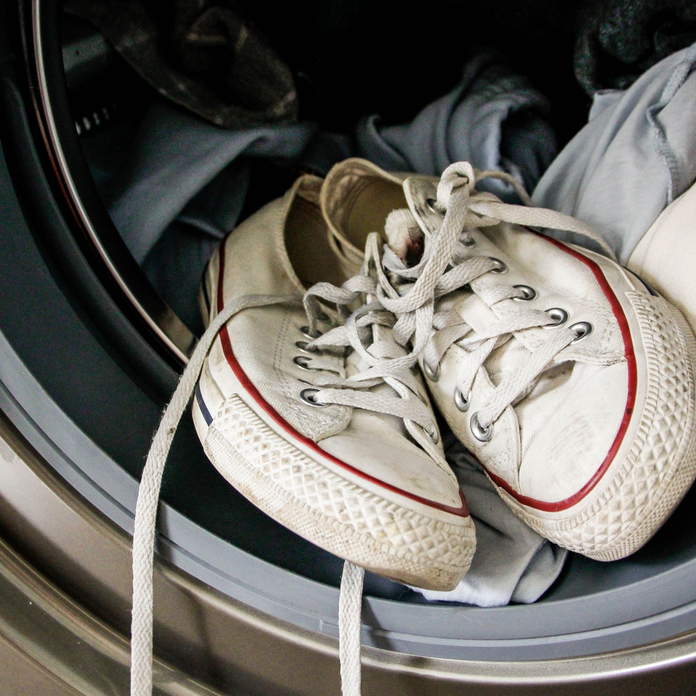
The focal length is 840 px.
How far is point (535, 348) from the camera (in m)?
0.39
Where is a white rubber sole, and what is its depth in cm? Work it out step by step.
Position in the image: (331, 500)
Endpoints: (193, 415), (463, 576)
Apparent span = √((463 - 193)² + (576 - 415)²) = 314 px
Real span ≈ 12.7 cm
Depth = focal length × real span / apparent span = 840 × 12.7 / 314 = 34.0 cm
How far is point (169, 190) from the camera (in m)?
0.50
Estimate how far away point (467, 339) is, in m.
0.42
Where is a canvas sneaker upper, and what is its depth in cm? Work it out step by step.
Position in the image: (324, 402)
Endpoints: (241, 227), (413, 583)
Apparent span = √((413 - 241)² + (583 - 227)²) = 395 px
Real span ≈ 18.1 cm
Depth = focal length × real span / apparent span = 840 × 18.1 / 395 = 38.5 cm
